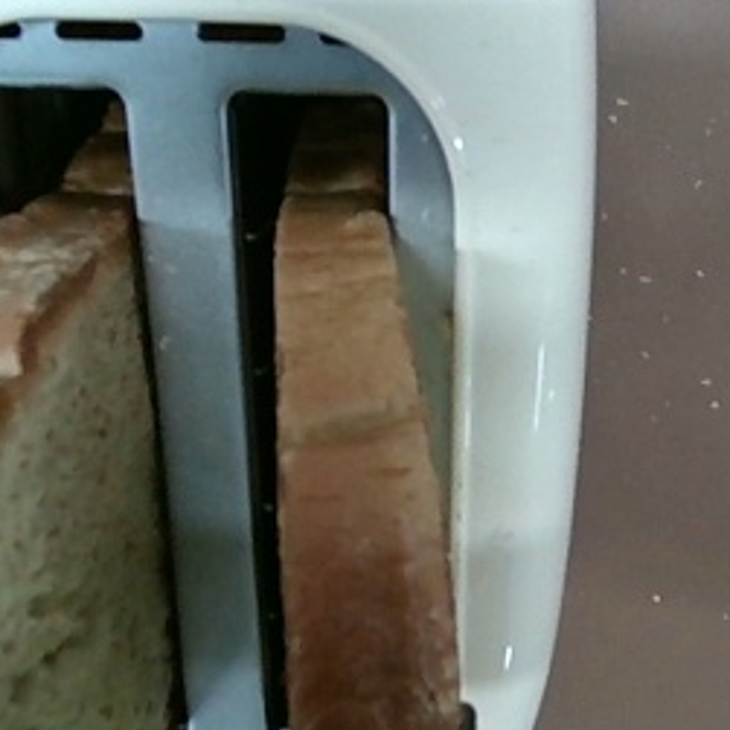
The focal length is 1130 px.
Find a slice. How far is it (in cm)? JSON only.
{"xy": [370, 620], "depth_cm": 11.6}
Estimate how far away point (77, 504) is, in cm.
16.7
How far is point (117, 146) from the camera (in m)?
0.196
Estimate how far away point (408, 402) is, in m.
0.134
